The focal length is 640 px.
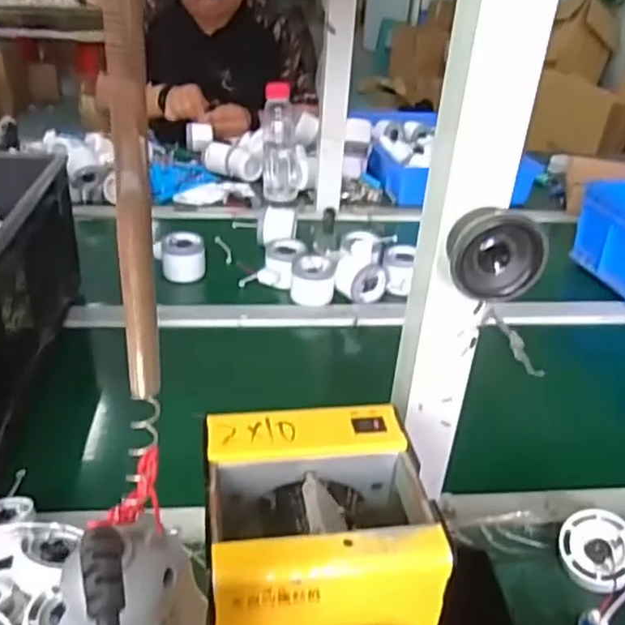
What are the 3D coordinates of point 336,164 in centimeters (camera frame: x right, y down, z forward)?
(4.0, -24.4, 106.5)

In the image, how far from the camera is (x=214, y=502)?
0.35 meters

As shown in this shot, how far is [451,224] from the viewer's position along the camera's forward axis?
0.38m

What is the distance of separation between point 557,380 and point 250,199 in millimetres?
591

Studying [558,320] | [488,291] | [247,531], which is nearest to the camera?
[488,291]

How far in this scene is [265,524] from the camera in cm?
42.2

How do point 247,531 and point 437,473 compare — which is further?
point 437,473

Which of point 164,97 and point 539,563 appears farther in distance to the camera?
point 164,97

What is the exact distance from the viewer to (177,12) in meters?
1.48

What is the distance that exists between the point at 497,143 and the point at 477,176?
0.067 feet

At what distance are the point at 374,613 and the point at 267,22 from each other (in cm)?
143.7

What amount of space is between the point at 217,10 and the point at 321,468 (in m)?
1.21

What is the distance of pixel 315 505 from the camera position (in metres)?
0.36

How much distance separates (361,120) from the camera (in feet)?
3.97

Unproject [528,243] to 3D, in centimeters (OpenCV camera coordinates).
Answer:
(12.5, -4.0, 37.1)

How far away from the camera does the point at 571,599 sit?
47.1cm

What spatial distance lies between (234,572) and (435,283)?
0.21 metres

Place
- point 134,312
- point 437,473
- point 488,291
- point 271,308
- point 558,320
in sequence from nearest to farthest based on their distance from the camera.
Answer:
point 134,312, point 488,291, point 437,473, point 271,308, point 558,320

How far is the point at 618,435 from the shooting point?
0.91 m

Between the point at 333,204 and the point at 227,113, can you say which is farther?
the point at 227,113

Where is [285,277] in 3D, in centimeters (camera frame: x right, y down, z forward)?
(-3.6, -4.7, 86.6)

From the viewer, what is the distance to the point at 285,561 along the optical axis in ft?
1.03

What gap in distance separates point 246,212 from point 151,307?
0.94 metres
